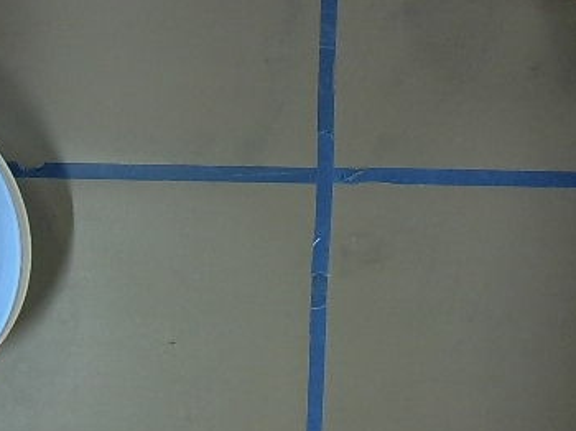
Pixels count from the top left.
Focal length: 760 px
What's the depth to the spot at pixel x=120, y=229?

47.8 cm

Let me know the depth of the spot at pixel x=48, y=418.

49.1 cm

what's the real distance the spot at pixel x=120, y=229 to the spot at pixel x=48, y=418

13.7 cm

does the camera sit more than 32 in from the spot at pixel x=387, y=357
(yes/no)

no

